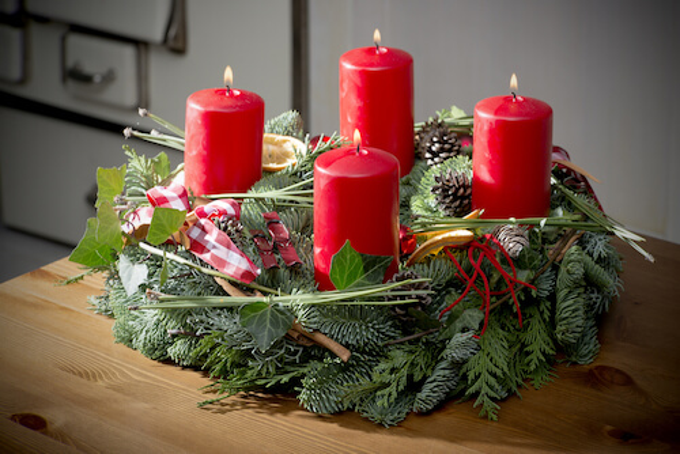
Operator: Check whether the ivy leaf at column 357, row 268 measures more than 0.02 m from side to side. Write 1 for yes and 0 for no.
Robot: 1
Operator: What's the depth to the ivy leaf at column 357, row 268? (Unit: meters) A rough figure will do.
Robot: 0.91 m
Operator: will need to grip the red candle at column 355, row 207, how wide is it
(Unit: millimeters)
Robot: 65 mm
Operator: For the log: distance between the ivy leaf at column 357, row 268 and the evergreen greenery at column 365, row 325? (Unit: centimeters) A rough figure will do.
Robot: 4 cm
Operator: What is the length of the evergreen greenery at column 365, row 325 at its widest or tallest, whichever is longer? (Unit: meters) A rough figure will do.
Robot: 0.39 m
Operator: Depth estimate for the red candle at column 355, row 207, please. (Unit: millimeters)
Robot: 917 mm
